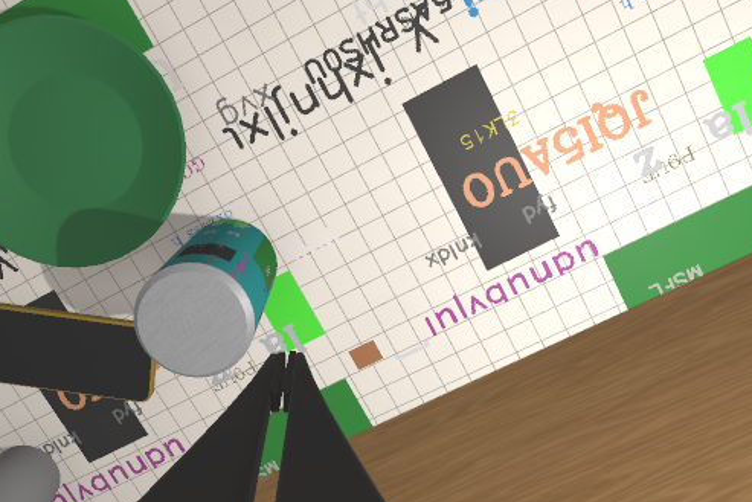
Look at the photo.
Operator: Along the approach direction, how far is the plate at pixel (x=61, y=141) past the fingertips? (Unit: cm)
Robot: 26.8cm.
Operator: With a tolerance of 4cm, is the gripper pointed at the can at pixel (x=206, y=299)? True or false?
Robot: False.
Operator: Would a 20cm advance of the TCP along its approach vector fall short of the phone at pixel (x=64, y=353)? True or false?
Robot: True.
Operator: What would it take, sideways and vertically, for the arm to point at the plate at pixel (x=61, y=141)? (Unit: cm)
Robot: 19.4cm left, 5.2cm up.
